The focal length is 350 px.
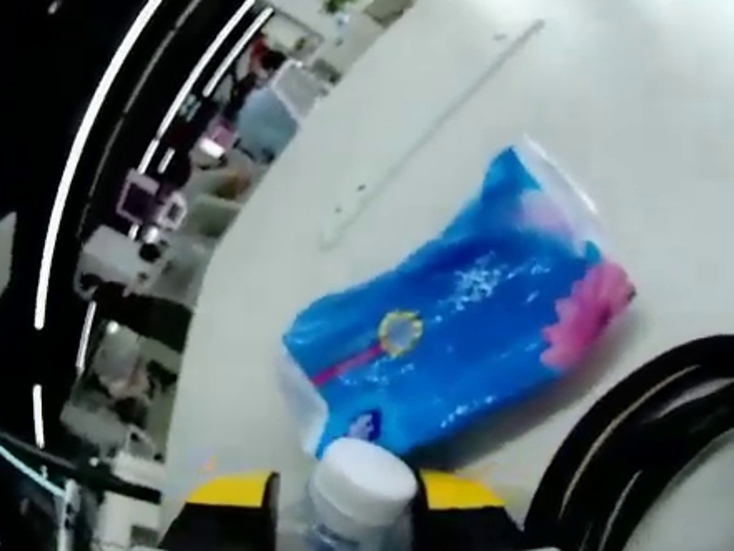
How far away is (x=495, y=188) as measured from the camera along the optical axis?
12.0 cm

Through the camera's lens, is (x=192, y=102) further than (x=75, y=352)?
No

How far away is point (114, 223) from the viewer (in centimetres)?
435.2

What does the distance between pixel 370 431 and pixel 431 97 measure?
29.2 cm

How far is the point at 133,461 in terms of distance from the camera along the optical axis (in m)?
1.28

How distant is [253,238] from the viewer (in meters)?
0.57

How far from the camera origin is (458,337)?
12.3cm

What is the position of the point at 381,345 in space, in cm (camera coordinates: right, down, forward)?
(0.6, 2.8, 14.0)

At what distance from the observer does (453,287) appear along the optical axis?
0.13 metres

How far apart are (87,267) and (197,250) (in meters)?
3.31

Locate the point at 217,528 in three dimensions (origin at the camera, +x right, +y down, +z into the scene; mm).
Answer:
(-34, 58, 61)

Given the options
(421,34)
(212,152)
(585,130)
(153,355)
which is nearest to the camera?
(585,130)

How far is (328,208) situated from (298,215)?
8.6 cm

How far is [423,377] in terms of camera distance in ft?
0.40

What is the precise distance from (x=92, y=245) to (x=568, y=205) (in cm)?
581.8

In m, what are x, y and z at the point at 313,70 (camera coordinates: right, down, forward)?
(-0.400, -1.714, 2.545)

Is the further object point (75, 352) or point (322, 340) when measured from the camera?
point (75, 352)

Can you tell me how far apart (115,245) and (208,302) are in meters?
5.10

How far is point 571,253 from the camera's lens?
9.5cm

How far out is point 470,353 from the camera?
0.12m

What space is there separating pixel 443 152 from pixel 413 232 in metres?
0.07

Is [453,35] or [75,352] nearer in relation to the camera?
[453,35]

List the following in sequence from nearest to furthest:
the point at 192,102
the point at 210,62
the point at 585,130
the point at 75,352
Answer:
the point at 585,130 < the point at 192,102 < the point at 75,352 < the point at 210,62
